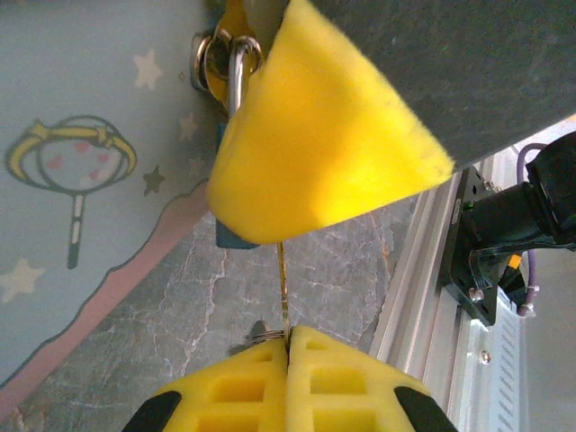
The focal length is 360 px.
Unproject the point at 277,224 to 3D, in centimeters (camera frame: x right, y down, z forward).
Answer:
(-0.1, 0.1, 6.1)

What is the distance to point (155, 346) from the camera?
0.152m

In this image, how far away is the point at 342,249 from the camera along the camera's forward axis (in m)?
0.246

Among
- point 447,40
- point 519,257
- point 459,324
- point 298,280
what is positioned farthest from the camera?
point 519,257

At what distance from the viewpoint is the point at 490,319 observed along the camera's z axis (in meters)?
0.313

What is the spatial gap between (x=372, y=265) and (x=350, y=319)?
50 mm

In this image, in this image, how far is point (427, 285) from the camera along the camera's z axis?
29.4 centimetres

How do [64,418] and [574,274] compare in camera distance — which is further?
[574,274]

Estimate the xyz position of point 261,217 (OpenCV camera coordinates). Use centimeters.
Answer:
(-0.4, 0.0, 6.1)

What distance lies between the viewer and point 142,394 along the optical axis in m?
0.142

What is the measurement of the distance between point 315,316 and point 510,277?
296 millimetres

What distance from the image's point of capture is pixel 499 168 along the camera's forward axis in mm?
510

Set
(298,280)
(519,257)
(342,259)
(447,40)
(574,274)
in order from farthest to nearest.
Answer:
(574,274), (519,257), (342,259), (298,280), (447,40)

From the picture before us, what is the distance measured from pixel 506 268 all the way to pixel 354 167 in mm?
425

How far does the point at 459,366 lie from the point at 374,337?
0.095 metres

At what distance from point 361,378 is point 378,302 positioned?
0.628 ft

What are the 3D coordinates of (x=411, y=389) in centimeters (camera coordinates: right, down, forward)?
(2.3, 3.1, 6.3)

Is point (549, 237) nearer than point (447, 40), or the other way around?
point (447, 40)

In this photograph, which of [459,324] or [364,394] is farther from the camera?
[459,324]

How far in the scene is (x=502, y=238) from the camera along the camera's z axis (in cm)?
33.3

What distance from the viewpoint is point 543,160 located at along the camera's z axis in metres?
0.300

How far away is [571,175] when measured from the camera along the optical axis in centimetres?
28.2

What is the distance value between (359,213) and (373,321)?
7.81 inches
